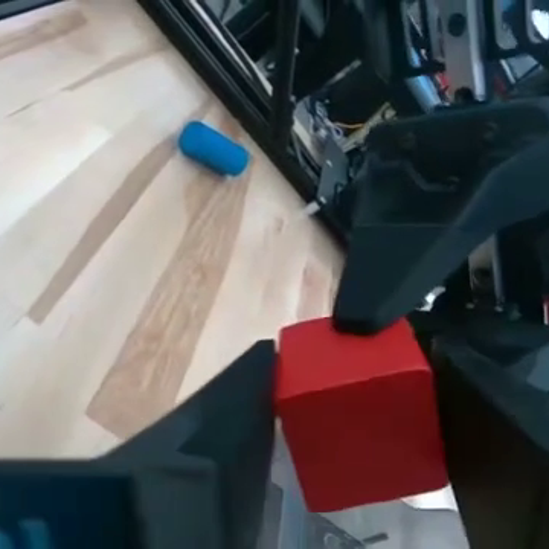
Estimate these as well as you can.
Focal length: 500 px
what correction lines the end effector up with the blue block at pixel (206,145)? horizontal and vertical Left by 9.6 centimetres and up by 1.1 centimetres
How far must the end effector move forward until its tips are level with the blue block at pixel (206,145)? 35.5 centimetres
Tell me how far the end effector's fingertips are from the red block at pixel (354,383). 2.0 centimetres
